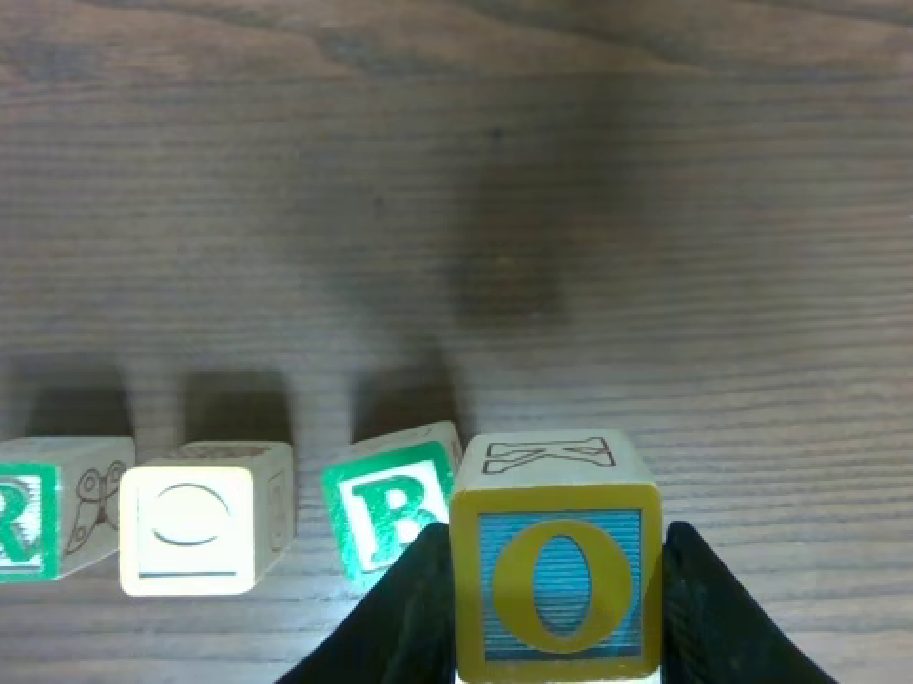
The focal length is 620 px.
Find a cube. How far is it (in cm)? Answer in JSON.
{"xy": [556, 494], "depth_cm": 8.1}
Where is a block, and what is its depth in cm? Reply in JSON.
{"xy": [206, 496], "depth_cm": 14.1}
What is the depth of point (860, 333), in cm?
18.2
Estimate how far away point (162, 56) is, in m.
0.165
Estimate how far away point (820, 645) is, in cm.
18.4
